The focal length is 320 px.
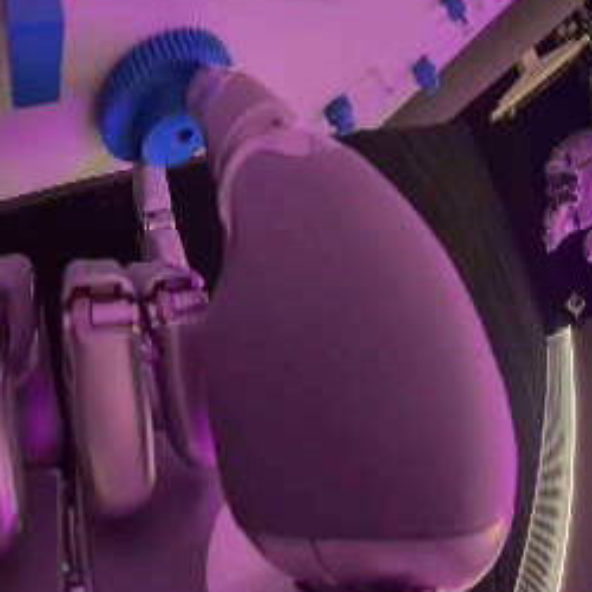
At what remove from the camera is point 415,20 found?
6.90 inches

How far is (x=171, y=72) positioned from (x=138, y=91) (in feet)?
0.046

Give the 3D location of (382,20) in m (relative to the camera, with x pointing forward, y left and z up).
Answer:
(0.154, -0.055, 0.123)

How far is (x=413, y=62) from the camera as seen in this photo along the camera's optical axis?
24.0 cm

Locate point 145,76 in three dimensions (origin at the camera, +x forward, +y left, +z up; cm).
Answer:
(9.4, 5.2, 6.2)

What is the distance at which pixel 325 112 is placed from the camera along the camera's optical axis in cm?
23.0

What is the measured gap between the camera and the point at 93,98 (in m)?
0.094

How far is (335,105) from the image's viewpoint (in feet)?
0.731

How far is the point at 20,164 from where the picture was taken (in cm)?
9.3

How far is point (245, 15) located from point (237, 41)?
0.014m

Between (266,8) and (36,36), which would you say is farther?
(266,8)

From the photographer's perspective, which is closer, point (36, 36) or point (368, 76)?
point (36, 36)

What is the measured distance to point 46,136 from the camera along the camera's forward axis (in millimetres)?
91

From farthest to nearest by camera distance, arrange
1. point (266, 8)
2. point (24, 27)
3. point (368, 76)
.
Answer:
point (368, 76), point (266, 8), point (24, 27)

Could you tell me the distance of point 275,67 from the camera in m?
0.146

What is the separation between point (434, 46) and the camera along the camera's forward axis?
0.762 ft

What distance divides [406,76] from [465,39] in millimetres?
77

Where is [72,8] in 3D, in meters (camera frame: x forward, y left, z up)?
(0.057, 0.059, 0.061)

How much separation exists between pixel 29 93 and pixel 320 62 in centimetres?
15.7

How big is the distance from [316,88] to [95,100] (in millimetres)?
142

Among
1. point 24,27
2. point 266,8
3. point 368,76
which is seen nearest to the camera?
point 24,27

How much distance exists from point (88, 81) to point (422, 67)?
0.864 ft
